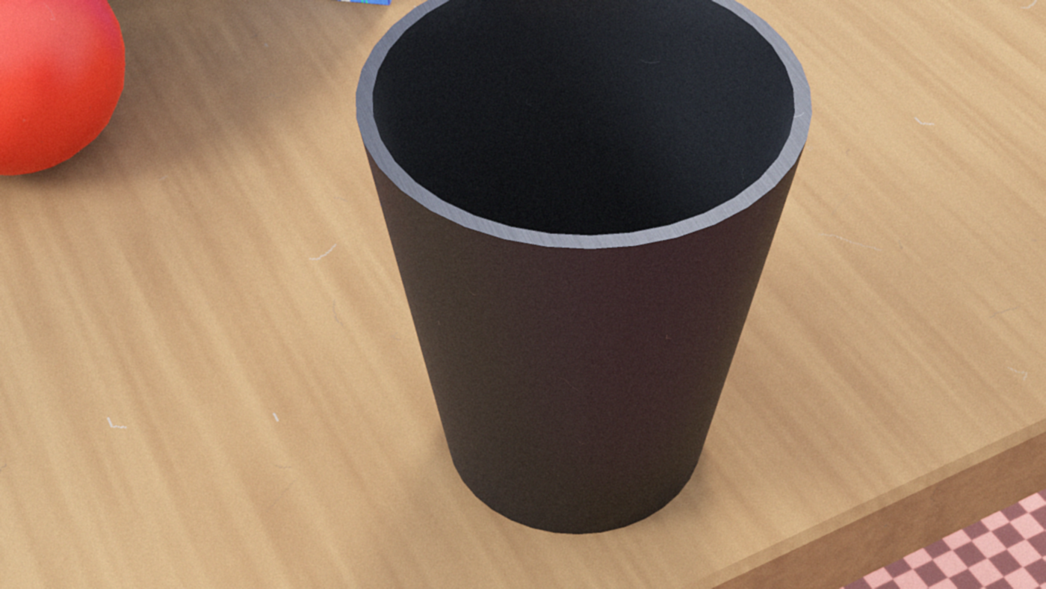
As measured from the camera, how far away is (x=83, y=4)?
378mm

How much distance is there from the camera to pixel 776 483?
1.079 ft

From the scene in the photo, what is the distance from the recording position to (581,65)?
0.31m

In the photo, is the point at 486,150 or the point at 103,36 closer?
the point at 486,150

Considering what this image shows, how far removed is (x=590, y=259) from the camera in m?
0.25

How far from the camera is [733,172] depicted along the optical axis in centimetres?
30.3

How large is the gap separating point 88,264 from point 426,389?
9.5cm

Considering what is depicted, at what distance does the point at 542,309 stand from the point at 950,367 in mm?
135

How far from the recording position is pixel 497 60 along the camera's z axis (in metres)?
0.31

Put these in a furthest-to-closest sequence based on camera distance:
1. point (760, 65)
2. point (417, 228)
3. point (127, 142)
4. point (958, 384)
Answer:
point (127, 142) → point (958, 384) → point (760, 65) → point (417, 228)

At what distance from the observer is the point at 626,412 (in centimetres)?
28.4

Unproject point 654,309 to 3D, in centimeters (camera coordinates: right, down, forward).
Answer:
(2.2, 0.2, 26.0)

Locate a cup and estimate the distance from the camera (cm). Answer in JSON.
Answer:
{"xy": [580, 146], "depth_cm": 32.3}

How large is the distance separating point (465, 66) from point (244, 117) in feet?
0.43

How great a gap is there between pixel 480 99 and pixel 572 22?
0.96 inches

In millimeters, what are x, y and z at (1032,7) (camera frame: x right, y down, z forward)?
(151, -85, 451)

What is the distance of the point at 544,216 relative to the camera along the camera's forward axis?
13.12 inches

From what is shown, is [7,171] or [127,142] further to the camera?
[127,142]
